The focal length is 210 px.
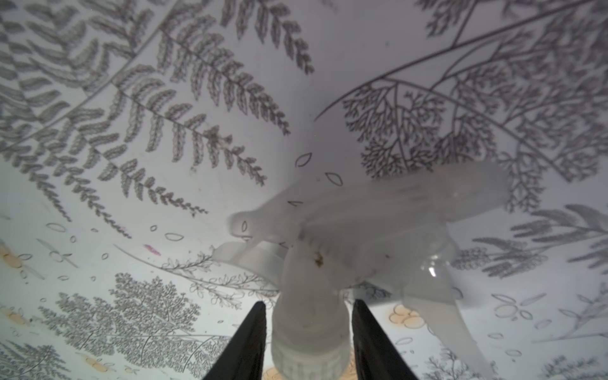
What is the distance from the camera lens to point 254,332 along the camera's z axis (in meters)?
0.077

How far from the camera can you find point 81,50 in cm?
6.5

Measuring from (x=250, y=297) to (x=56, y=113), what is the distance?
3.95 inches

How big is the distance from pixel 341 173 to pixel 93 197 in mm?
103

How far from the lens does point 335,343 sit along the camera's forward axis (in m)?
0.076

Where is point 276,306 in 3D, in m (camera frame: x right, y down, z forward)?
(-0.012, 0.043, 0.085)

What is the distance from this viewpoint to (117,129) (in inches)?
2.93

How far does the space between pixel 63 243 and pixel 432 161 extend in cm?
16.6

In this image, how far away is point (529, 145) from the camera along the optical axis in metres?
0.061

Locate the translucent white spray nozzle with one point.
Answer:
(362,230)

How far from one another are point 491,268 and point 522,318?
3.2 cm

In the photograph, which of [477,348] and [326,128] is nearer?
[326,128]

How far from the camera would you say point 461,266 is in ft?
0.267

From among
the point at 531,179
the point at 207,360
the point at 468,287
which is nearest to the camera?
the point at 531,179

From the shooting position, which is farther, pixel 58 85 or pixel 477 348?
pixel 477 348

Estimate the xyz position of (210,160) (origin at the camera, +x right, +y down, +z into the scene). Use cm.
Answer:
(-3.4, -1.0, 7.5)

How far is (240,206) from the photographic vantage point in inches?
3.24

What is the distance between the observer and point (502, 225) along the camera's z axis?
0.073 meters
